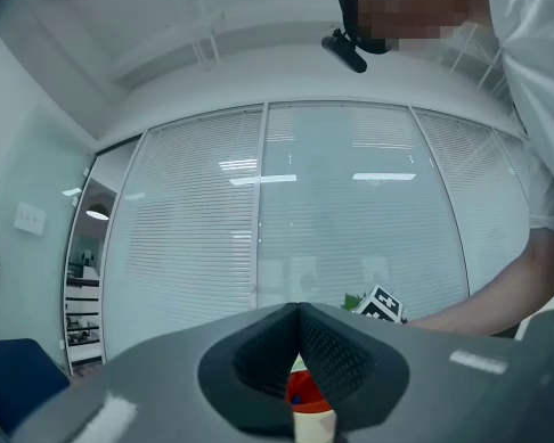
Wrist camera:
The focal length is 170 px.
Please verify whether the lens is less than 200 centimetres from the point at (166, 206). yes
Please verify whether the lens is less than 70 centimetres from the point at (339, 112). no
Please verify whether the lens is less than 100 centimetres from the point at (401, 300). yes
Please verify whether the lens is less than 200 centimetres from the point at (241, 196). yes
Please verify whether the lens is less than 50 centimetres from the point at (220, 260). no
